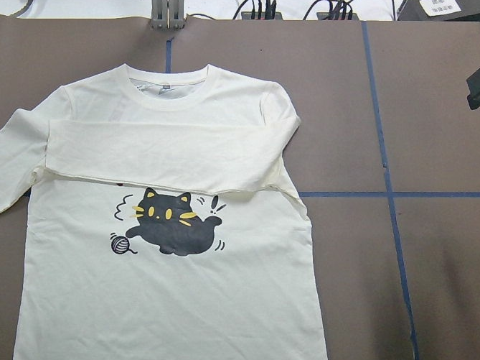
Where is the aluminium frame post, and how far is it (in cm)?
(167, 12), 99.1 cm
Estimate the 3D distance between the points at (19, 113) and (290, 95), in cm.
51.5
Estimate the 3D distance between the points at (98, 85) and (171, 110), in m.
0.154
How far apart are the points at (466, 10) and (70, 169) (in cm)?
93.1
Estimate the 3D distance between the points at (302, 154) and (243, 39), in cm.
28.8
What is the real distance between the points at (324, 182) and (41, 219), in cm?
50.9
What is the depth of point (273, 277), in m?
0.840
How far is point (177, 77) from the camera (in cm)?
98.0
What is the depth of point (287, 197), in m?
0.894
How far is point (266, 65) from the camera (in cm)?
99.7
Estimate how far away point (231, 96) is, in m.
0.970
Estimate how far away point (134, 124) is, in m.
0.941
